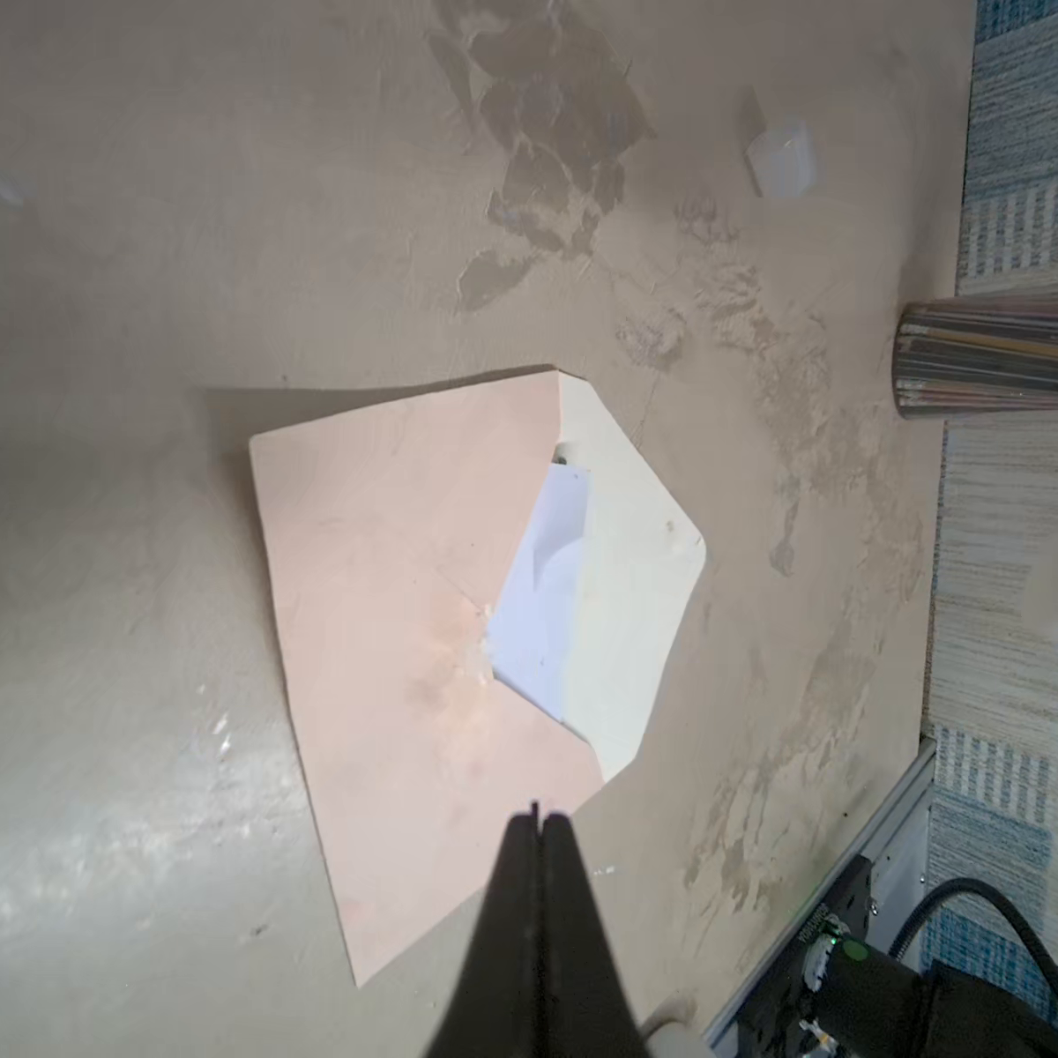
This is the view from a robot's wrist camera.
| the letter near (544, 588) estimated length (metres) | 0.078 |
